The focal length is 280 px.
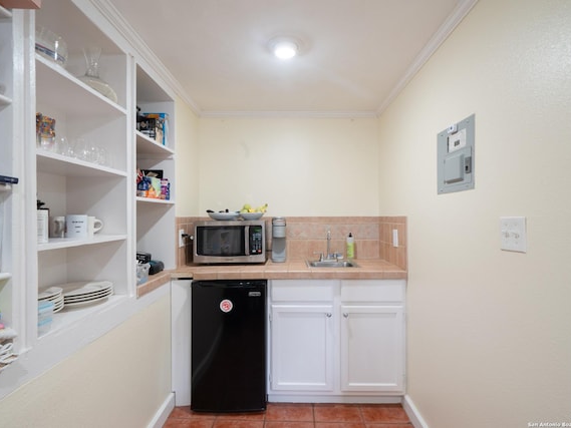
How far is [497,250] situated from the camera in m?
1.02

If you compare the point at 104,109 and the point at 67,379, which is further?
the point at 104,109

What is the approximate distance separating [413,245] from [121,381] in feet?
5.89

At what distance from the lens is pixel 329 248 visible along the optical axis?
2530 mm

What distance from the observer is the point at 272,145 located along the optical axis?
2.57 meters

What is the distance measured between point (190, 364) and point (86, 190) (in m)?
1.30

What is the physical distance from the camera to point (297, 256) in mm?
2570

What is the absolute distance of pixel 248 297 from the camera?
1.90m

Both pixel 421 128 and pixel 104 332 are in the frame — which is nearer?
pixel 104 332

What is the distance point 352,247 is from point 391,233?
40 cm

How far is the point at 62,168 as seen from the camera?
50.1 inches

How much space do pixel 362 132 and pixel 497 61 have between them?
1.56 m

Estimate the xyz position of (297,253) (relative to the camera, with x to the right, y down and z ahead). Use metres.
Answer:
(0.12, 0.36, 2.57)

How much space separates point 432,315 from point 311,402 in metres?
1.10

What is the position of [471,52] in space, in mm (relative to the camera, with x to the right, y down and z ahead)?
(796, -691, 1180)

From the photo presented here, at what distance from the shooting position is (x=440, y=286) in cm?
146

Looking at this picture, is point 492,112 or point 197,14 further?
point 197,14

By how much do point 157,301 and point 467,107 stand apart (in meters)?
1.98

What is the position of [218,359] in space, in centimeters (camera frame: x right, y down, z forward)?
(-45, 98, 191)

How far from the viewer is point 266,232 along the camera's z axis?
2.56 meters

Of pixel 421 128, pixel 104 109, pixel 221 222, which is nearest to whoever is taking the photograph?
pixel 104 109

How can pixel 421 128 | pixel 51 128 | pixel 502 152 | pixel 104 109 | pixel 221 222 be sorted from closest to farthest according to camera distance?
pixel 502 152 → pixel 51 128 → pixel 104 109 → pixel 421 128 → pixel 221 222

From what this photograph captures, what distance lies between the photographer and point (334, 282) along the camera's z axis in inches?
77.2
